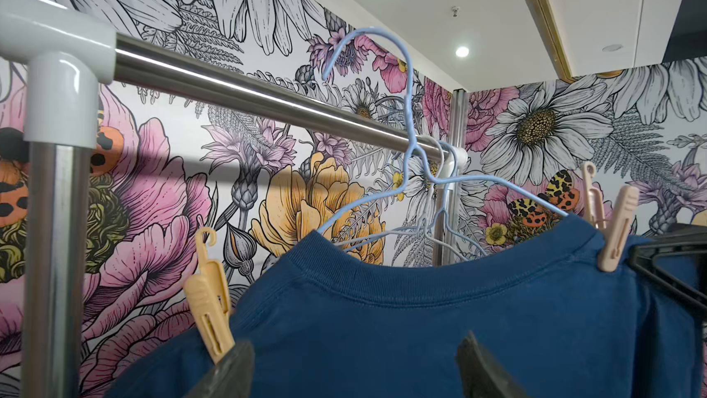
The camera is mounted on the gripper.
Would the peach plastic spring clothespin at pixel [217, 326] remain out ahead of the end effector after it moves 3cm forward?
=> Yes.
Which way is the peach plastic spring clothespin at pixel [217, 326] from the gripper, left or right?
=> Left.
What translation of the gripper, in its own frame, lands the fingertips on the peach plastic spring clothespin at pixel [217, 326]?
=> Left 8.8cm; down 5.6cm; forward 5.8cm.
